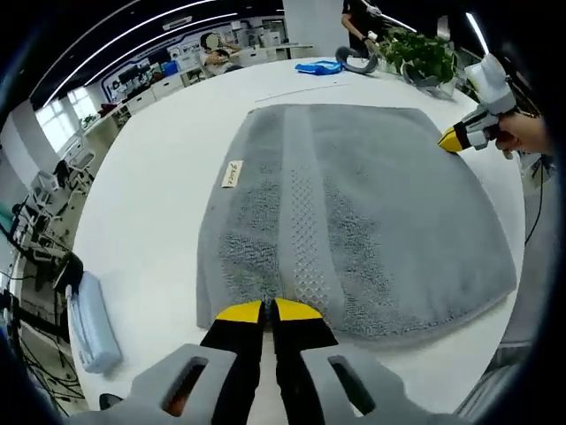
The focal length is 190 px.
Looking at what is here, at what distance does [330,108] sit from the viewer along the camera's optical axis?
0.828ft

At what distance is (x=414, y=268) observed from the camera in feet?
0.336

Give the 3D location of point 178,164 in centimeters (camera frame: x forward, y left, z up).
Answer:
(24.7, 14.5, 7.7)

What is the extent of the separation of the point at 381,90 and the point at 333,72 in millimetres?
204

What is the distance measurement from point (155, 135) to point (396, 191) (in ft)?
1.581

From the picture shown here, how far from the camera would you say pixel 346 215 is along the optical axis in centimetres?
13.7

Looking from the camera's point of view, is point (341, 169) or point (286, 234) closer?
point (286, 234)

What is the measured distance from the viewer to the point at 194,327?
0.118m

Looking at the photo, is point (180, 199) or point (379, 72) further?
point (379, 72)

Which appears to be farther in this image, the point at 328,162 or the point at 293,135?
the point at 293,135

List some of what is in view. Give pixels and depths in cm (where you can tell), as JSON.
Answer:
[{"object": "small label", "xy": [232, 173], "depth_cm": 19.2}, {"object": "white table", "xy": [151, 186], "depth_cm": 22.8}, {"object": "light blue pouch", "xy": [88, 322]}, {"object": "grey towel", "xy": [354, 204], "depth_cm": 14.1}]

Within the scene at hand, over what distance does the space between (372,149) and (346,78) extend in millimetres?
462

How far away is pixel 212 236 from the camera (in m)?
0.149

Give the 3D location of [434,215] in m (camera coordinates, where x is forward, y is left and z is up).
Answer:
(0.118, -0.137, 0.000)

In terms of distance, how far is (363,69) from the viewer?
18.62 inches

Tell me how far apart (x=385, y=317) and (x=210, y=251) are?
13.6cm

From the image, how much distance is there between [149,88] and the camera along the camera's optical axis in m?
1.563

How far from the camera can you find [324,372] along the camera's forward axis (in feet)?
0.150
